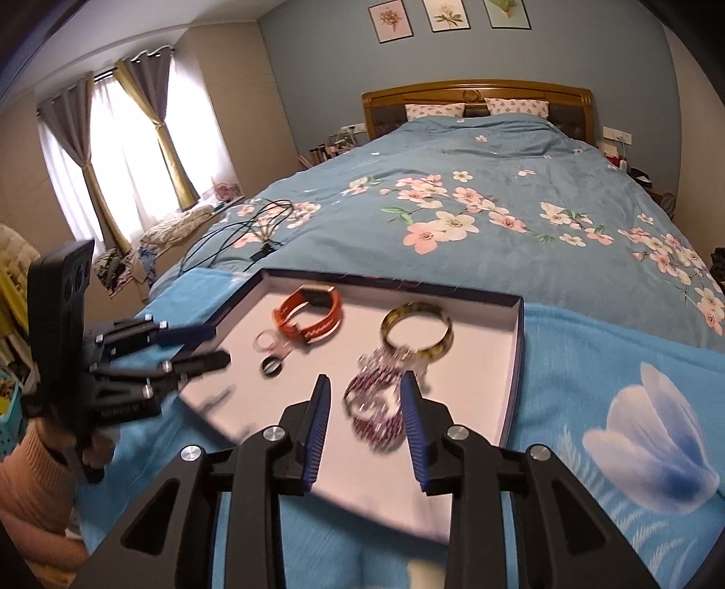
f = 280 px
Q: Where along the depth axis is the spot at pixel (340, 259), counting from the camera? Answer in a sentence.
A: It's about 49 cm away.
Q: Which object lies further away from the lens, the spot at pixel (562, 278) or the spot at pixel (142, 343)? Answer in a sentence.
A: My answer is the spot at pixel (562, 278).
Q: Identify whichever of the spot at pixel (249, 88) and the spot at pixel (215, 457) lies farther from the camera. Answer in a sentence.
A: The spot at pixel (249, 88) is further away.
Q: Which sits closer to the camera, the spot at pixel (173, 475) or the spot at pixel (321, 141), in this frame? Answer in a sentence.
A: The spot at pixel (173, 475) is closest.
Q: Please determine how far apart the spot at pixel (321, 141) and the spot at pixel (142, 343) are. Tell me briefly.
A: Approximately 279 cm.
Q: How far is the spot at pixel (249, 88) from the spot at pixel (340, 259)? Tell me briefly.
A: Around 262 cm.
